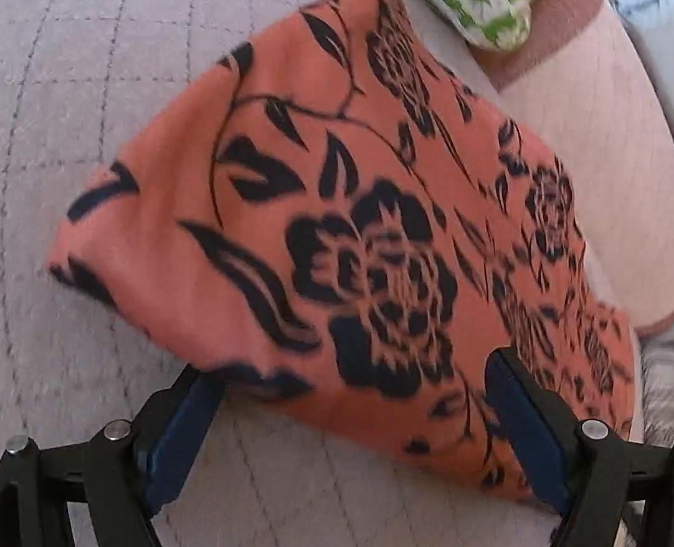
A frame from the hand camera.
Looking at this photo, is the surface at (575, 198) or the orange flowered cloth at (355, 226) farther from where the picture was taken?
surface at (575, 198)

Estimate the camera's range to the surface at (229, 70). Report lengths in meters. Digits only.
0.105

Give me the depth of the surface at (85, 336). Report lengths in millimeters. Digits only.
102

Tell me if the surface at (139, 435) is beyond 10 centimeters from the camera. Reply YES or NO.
NO

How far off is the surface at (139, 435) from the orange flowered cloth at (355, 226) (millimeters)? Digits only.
91

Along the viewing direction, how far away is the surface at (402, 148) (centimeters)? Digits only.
15.8

